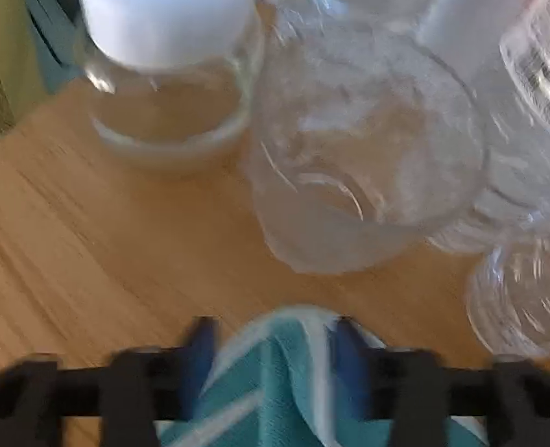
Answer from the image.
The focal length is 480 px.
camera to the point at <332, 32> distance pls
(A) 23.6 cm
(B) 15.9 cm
(B)
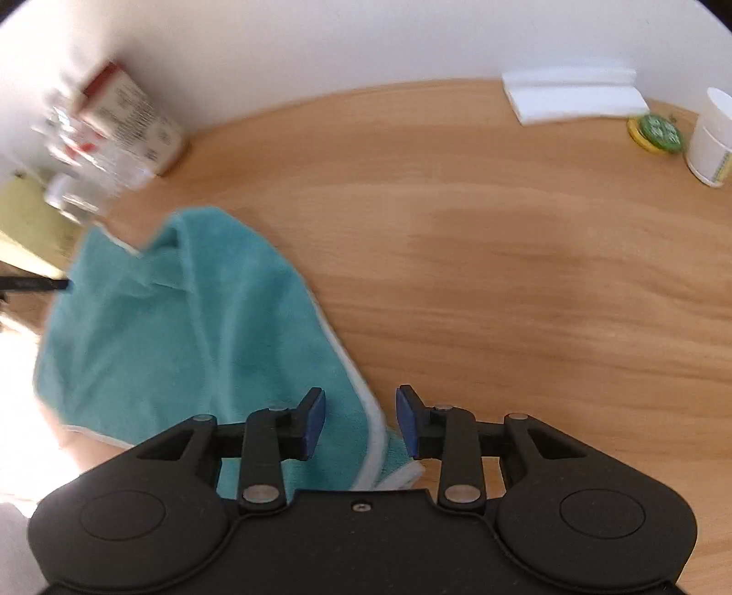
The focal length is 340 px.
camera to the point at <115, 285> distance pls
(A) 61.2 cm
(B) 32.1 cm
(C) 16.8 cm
(B)
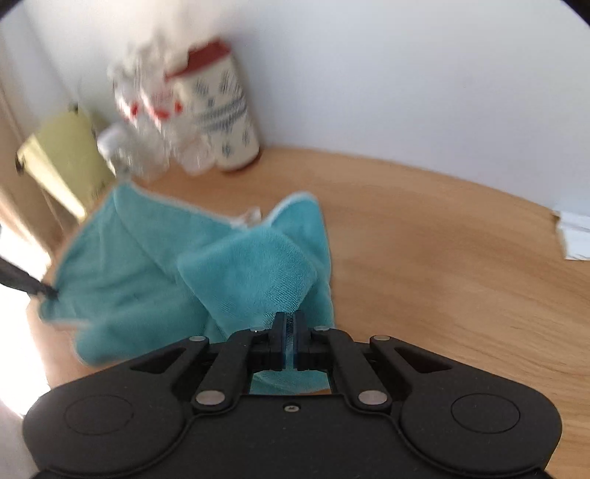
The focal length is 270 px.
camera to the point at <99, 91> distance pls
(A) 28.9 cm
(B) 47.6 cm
(B)
